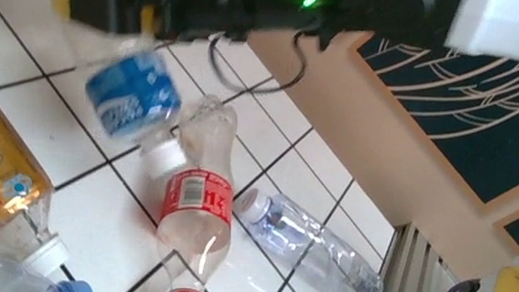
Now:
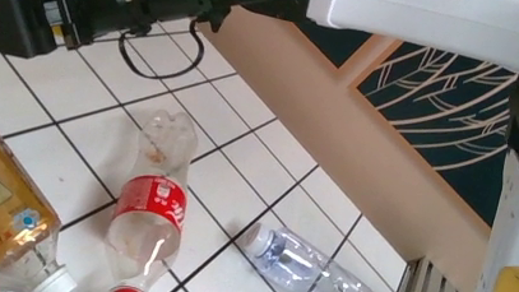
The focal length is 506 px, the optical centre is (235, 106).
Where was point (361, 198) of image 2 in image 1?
[354, 163]
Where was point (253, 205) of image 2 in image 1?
[248, 169]
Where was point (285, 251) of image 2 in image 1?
[281, 219]
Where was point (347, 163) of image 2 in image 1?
[341, 127]
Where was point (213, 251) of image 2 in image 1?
hidden
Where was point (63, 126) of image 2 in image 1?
[53, 80]
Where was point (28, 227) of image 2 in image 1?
[20, 194]
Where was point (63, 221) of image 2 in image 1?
[54, 184]
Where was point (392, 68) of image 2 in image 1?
hidden
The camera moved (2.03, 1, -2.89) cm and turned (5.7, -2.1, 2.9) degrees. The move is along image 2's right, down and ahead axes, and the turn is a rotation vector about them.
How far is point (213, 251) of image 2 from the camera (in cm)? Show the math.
In image 1: hidden, so can't triangulate
Depth: about 51.8 cm
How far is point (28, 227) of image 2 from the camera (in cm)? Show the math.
In image 1: (20, 194)
Lens distortion: small
Corrected for the turn = (20, 194) rotated by (-5.7, 2.1, -2.9) degrees = (43, 256)
Disparity in y = 256 - 227 = 29 px
Pixels from centre = 256 - 106 = 150 px
Depth = (focal length * move down - pixels from centre * move ahead) / disparity = (506 * 1 - 150 * (-2.89)) / 29 = (506 - (-433.5)) / 29 = 939.5 / 29 = 32.4 cm
